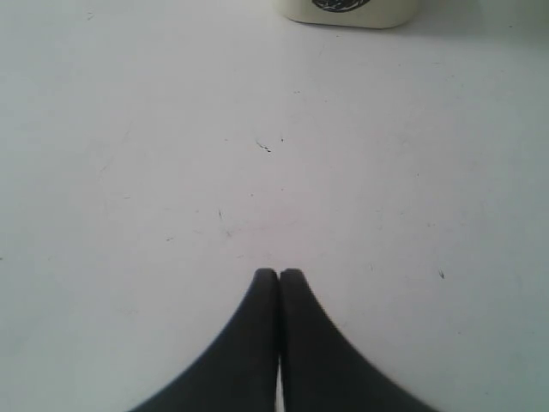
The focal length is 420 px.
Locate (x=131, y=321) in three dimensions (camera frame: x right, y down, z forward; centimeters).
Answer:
(-7.3, 7.0, 22.1)

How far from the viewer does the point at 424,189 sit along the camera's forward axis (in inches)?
11.53

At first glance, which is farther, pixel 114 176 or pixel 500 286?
pixel 114 176

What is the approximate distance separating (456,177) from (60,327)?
26.5cm

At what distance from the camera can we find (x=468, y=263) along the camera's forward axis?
25.3cm

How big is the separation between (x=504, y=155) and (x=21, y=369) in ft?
1.095

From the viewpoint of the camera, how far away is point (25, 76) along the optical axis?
1.201ft

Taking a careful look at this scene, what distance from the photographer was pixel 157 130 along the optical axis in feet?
1.068

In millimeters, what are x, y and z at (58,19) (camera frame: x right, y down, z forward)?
(-220, -172, 439)

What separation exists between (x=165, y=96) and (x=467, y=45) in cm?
29.9

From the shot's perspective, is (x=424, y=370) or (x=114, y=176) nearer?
(x=424, y=370)

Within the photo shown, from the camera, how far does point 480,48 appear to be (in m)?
0.422

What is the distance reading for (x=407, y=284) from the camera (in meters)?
0.241

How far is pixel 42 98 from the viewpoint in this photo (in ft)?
1.139

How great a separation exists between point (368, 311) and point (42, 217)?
0.203 meters

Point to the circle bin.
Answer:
(346, 11)

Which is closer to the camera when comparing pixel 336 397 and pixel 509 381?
pixel 336 397

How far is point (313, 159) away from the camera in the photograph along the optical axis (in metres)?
0.309
